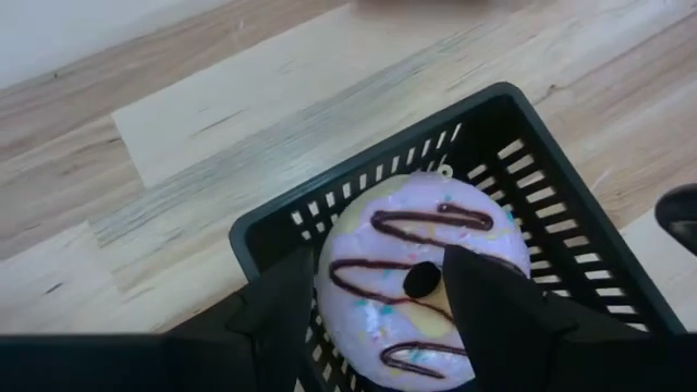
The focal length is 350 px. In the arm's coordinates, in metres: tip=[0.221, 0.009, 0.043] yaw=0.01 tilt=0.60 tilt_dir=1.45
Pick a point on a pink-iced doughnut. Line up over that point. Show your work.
Pink-iced doughnut: at (419, 277)
Spot straight below the gripper: (378, 263)
Offset right in the image ≈ 0.015 m
Offset up in the image ≈ -0.004 m
Image right, in the arm's axes = (cos(yaw), sin(yaw)) = (cos(0.01), sin(0.01)) = (1.000, 0.010)
Image up, in the arm's axes = (-sin(yaw), cos(yaw)) = (-0.010, 1.000)
Move = offset right × image right + offset up × image up = 0.015 × (1.000, 0.010) + (-0.004) × (-0.010, 1.000) = (0.015, -0.004) m
New position = tip + move = (0.221, 0.009) + (0.015, -0.004) = (0.236, 0.005) m
Length of the move = √(0.015² + (-0.004)²) = 0.016 m
Lined up already (within 0.02 m)? 0.016 < 0.02, so yes
